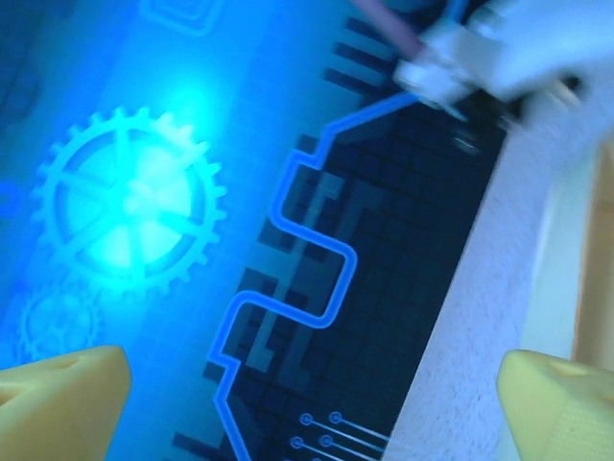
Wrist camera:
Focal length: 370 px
Prompt: Can you see whether the point at 563,304 or the blue back wall located at 317,240 is farther from the camera?
Response: blue back wall located at 317,240

Prompt: nearer the camera? the point at 150,160 or the point at 81,397
Response: point at 81,397

Prompt: what's the real distance the point at 245,359 to the blue back wall located at 317,240
(in metres)
Response: 0.206

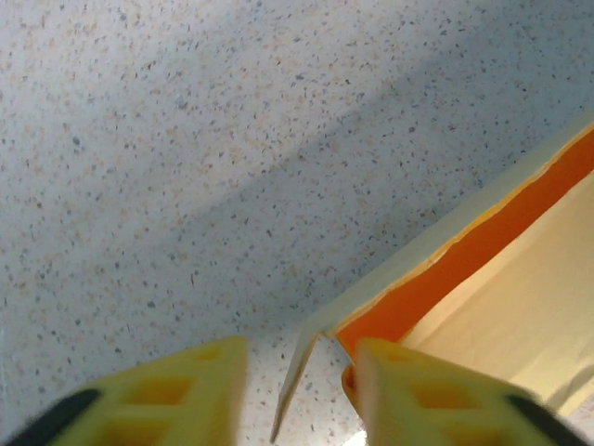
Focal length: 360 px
Prompt: what's the real distance the point at 79,252 to the table located at 185,139
(in metres)
Response: 0.085

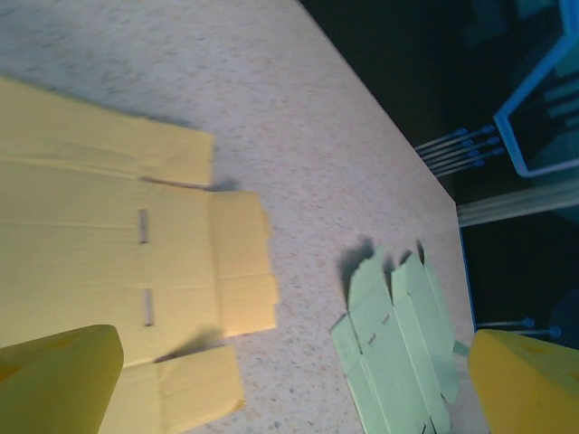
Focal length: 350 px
Prompt: what's the real distance the point at 396,193 to the point at 541,333
(in metres)
Response: 0.436

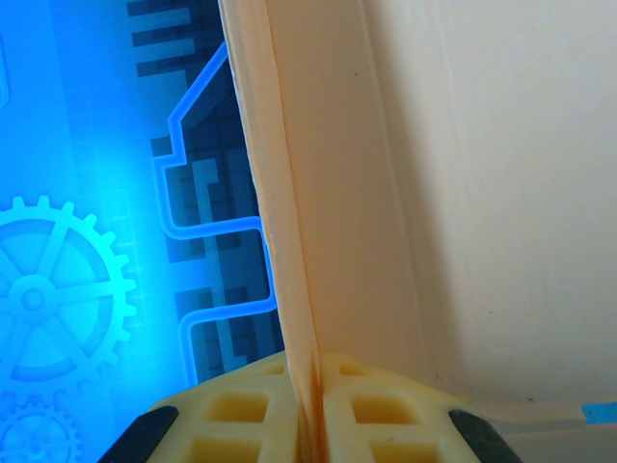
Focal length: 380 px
Prompt: what's the real distance the gear motif located at 48,290 to the point at 151,234
(in metres)
Response: 0.166

